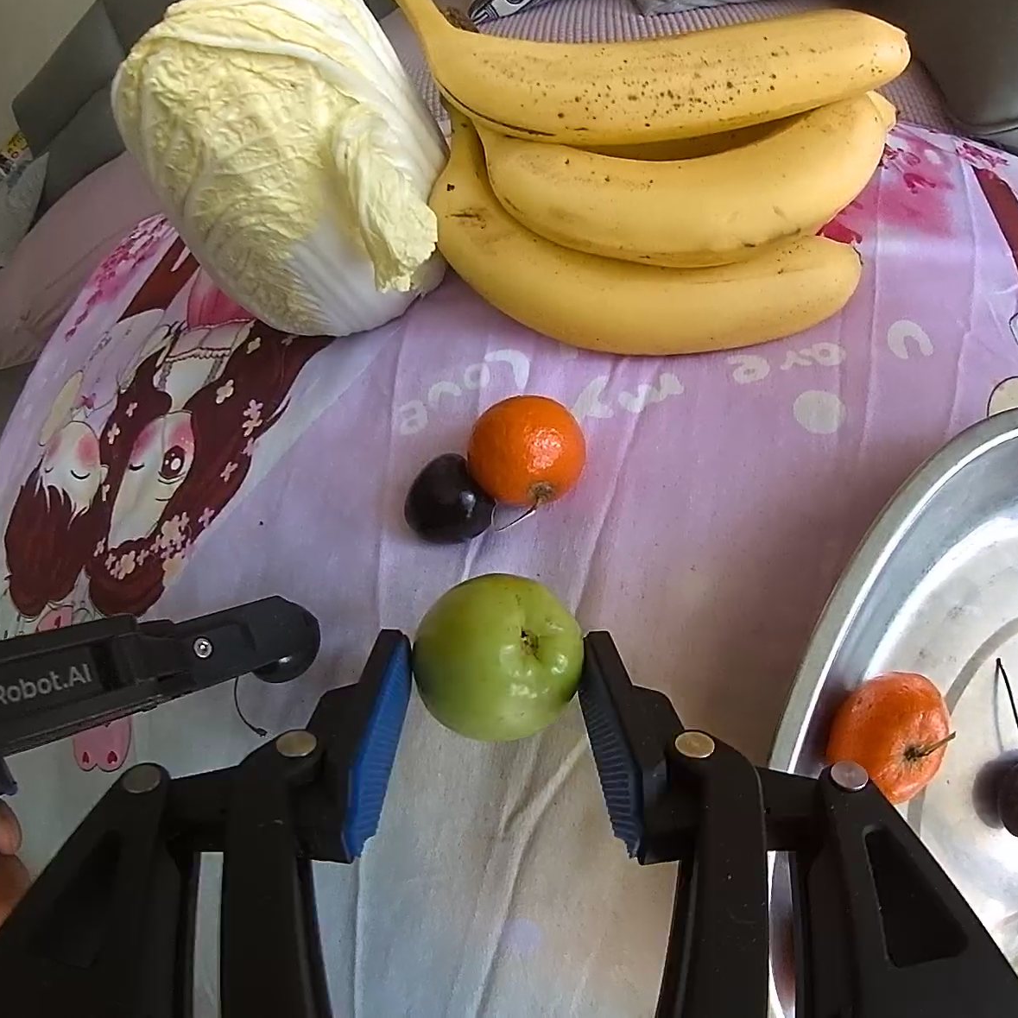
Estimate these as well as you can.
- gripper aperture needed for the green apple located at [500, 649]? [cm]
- 3.7 cm
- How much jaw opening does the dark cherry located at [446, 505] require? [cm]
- 2.7 cm
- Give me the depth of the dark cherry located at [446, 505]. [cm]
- 17.0 cm
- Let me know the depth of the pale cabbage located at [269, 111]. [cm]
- 11.0 cm
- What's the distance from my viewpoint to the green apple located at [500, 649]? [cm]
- 10.6 cm
